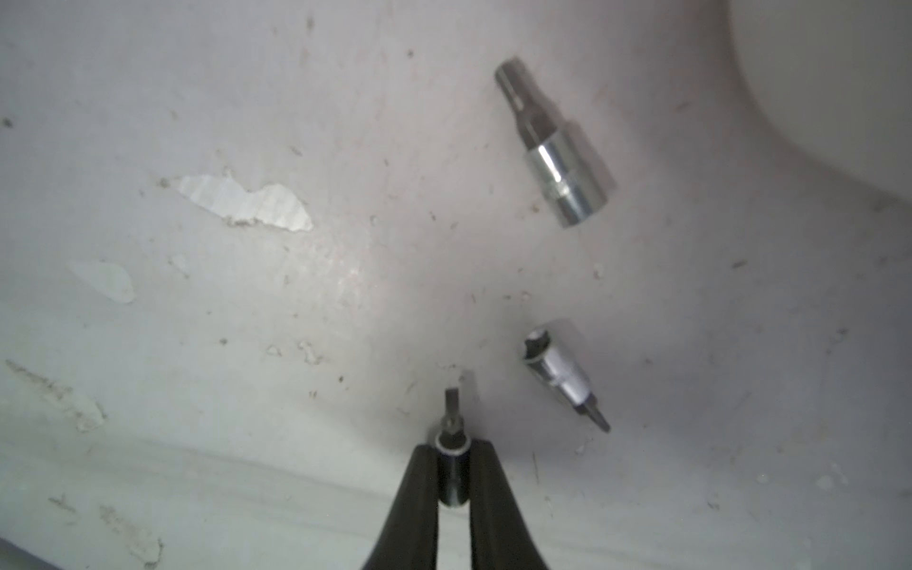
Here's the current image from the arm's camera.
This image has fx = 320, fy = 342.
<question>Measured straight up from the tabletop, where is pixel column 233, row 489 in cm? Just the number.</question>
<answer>0</answer>
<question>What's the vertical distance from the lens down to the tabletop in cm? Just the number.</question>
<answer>8</answer>
